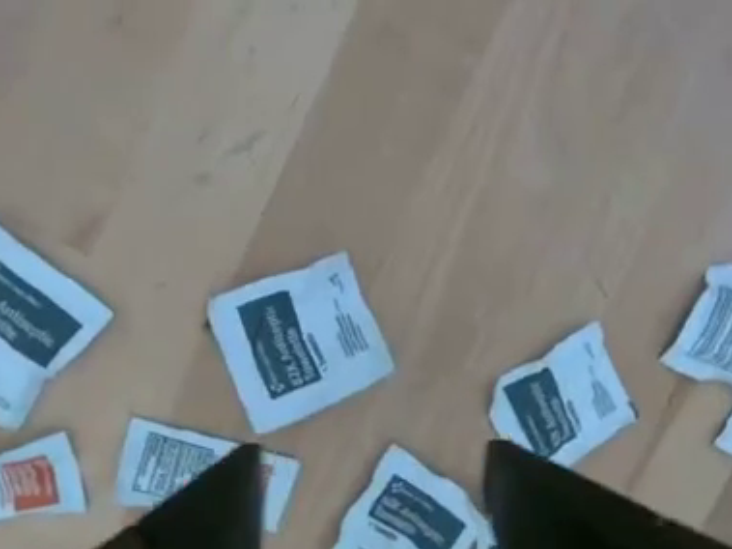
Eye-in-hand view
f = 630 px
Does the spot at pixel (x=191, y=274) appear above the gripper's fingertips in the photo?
yes
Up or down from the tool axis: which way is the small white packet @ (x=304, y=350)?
down
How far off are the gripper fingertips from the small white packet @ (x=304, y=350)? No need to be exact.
0.12 m
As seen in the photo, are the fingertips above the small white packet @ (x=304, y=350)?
no
